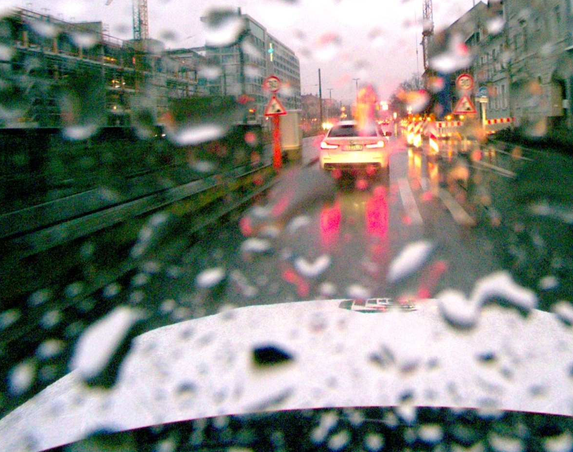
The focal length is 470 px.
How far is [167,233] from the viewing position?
6.50 m

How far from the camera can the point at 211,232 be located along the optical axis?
701cm

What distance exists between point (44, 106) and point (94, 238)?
71.2 m

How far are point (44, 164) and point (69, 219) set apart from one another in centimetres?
60

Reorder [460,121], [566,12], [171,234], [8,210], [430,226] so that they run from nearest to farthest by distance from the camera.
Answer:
[8,210], [171,234], [430,226], [566,12], [460,121]

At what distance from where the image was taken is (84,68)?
7925 cm

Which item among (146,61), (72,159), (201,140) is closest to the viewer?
(72,159)

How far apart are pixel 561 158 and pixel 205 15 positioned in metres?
12.4

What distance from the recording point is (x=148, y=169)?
21.5ft

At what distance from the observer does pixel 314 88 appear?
50.9ft

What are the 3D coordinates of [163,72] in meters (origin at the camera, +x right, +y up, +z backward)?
(-8.76, 11.09, -34.80)

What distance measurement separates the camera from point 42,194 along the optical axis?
15.5 feet

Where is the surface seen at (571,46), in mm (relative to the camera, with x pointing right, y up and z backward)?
(15165, 9179, -21688)

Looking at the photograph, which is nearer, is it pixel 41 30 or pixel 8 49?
pixel 8 49

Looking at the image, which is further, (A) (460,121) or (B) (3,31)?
(B) (3,31)

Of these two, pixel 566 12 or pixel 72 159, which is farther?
pixel 566 12

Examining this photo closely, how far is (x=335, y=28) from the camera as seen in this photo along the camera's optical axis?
1485 cm

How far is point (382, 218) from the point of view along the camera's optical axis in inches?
438

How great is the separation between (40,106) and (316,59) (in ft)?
204

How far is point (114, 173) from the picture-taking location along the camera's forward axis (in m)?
5.83

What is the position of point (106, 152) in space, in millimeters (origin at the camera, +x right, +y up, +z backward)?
(-1953, 853, -5627)

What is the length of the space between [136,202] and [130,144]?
0.71 meters

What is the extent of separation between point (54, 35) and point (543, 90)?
66114 millimetres
